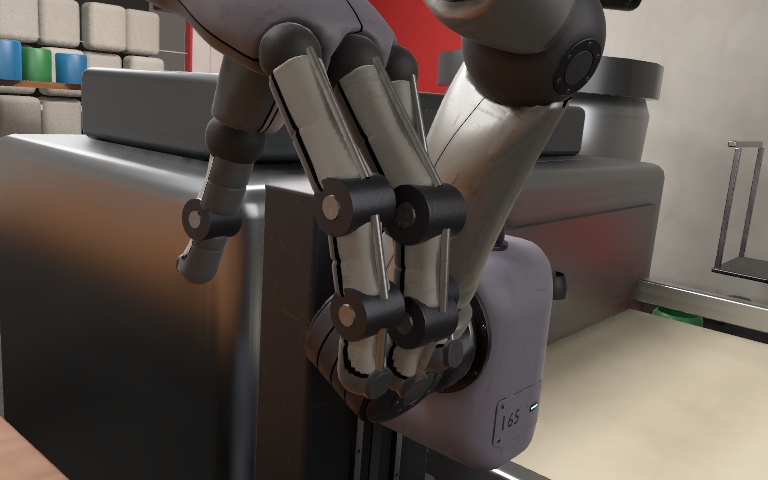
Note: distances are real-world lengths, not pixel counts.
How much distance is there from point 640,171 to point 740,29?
12.088 feet

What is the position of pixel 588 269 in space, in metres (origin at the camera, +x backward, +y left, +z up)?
(-2.007, -0.605, -0.087)

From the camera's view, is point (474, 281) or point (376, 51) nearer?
point (376, 51)

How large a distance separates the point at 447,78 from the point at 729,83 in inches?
100.21

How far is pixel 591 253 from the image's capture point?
200.1cm

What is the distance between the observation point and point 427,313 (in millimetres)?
150

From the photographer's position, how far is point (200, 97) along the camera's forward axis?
4.437ft

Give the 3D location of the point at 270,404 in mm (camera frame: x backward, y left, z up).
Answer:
(-762, 127, -185)

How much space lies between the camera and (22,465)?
0.838 metres

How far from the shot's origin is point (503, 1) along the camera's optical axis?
13.90 inches

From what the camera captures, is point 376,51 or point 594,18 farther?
point 594,18

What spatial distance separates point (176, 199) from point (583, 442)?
90.9 centimetres

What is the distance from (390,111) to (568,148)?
235.7 cm

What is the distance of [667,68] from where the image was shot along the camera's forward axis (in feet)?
18.161

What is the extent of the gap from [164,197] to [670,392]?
1243 mm

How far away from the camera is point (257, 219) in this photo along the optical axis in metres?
1.086

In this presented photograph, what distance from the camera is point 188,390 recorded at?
119.3cm

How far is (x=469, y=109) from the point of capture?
17.87 inches

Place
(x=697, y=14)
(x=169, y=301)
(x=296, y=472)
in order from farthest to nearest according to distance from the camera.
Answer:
(x=697, y=14), (x=169, y=301), (x=296, y=472)

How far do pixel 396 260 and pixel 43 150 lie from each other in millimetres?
1595

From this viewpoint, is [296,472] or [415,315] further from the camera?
[296,472]

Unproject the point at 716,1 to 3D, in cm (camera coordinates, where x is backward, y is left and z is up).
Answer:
(-524.3, -256.8, 184.2)

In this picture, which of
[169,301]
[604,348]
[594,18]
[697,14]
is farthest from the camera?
[697,14]
